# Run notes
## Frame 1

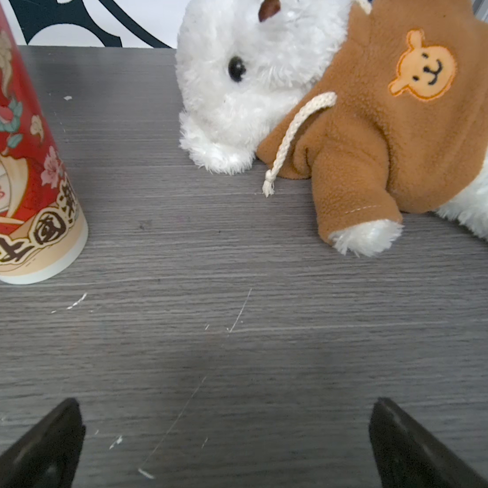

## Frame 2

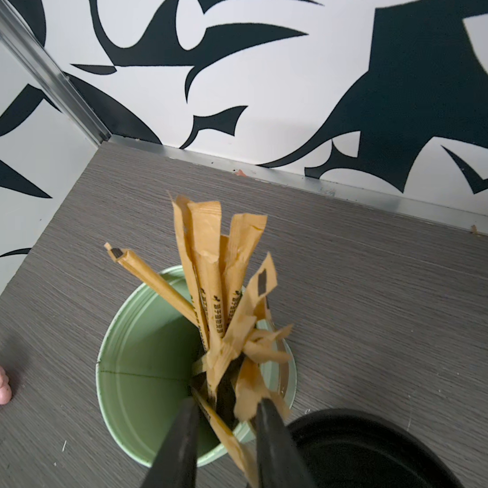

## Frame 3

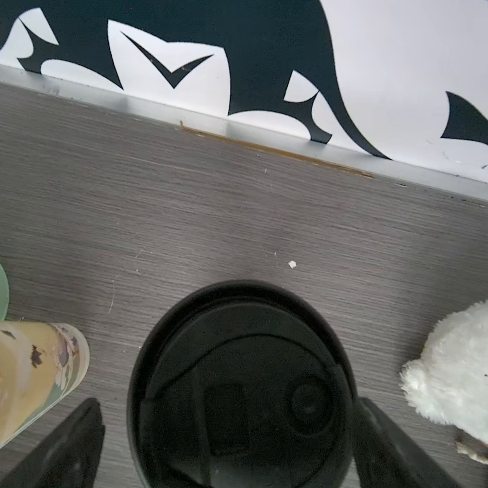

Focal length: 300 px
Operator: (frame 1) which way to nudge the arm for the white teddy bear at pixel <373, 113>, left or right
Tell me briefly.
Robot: Right!
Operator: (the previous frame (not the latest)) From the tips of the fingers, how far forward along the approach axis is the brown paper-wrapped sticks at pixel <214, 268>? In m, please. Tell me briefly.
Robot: I'd say 0.05m.
